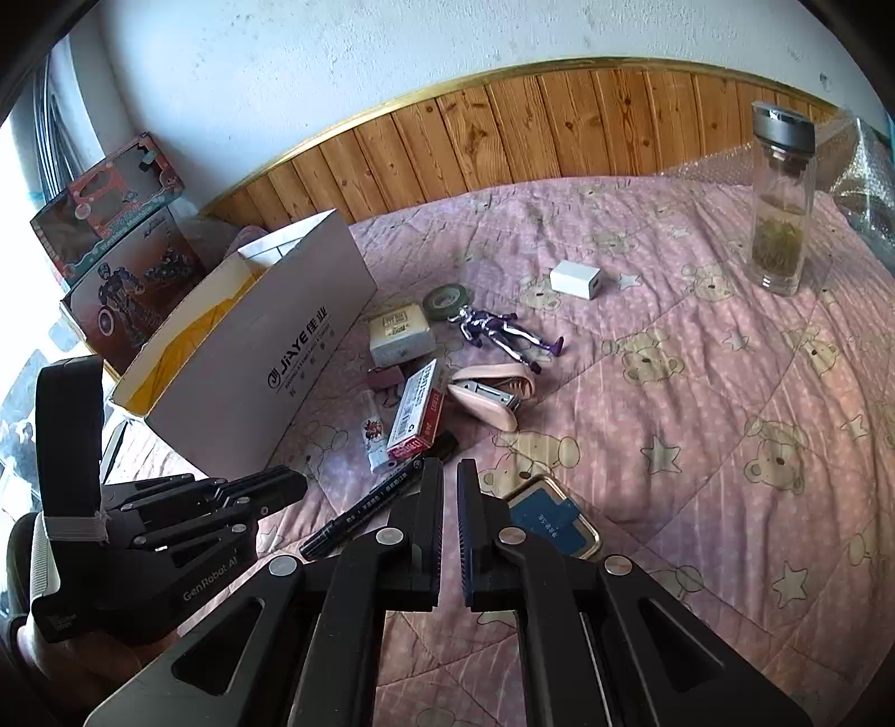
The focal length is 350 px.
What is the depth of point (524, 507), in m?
0.14
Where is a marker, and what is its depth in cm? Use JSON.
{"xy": [446, 445], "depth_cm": 22.7}
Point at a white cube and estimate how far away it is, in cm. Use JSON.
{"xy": [573, 278], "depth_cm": 28.9}
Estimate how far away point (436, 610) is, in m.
0.16
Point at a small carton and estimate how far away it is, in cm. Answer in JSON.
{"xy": [414, 430], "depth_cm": 21.4}
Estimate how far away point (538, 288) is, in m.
0.32
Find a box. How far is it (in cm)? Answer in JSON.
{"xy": [225, 374], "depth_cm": 23.4}
